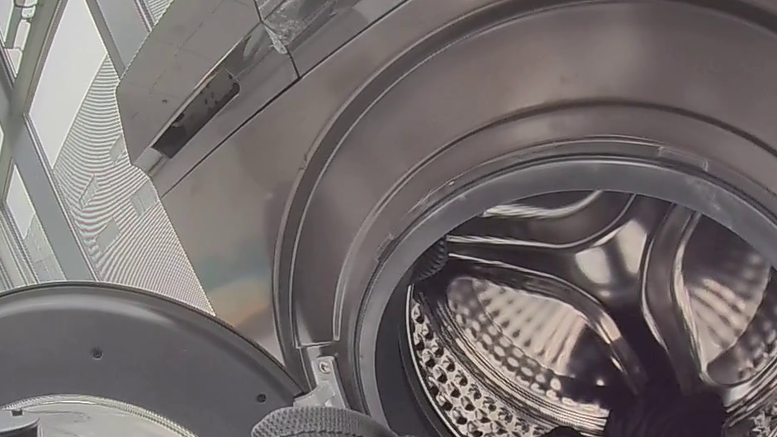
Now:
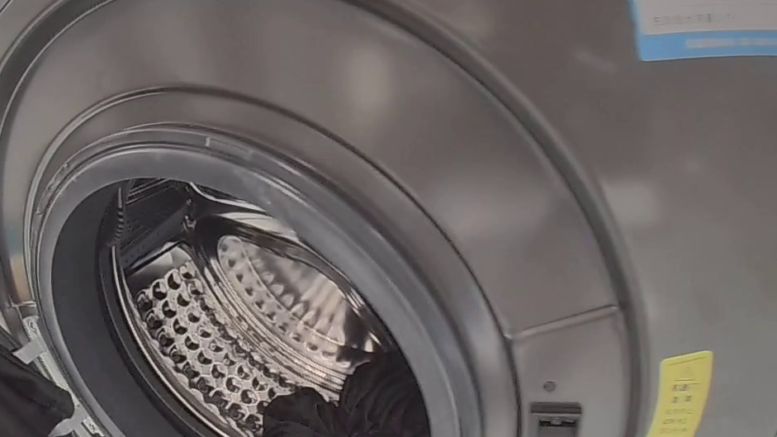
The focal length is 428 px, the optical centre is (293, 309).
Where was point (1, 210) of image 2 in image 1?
[308, 242]
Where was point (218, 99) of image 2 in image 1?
[652, 111]
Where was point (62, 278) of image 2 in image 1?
[385, 312]
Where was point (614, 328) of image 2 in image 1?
out of view
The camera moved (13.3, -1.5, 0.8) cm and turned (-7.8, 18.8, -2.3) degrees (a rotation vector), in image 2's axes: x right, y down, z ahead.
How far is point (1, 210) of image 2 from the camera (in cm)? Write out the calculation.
Match in image 1: (308, 242)
Lens distortion: too large to triangulate
Depth ≈ 26.7 cm
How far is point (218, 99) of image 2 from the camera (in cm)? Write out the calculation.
Match in image 1: (652, 111)
Lens distortion: too large to triangulate
Depth ≈ 15.7 cm
